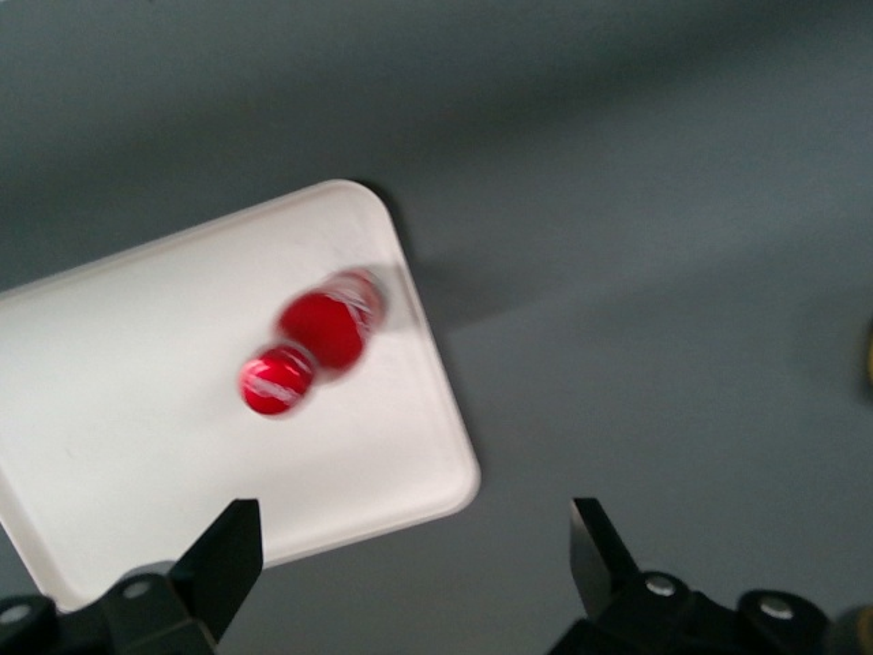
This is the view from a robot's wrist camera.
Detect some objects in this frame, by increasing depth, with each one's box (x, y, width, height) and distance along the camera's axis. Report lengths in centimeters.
1. red soda bottle: [239, 269, 146, 146], 25.8 cm
2. white plastic tray: [0, 181, 479, 429], 40.3 cm

